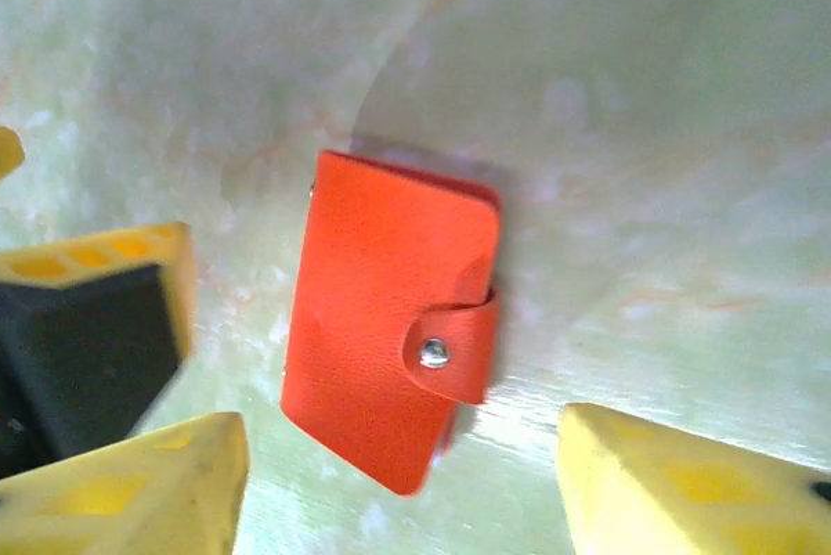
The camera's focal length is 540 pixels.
Prompt: Along the approach vector, what's the offset from the TCP to the card holder at (396, 302)? Tell me briefly.
Response: Around 0.084 meters to go.

Prompt: Is the gripper's aim off the card holder at (396, 302) by no more than 0.05 meters?
Response: Yes

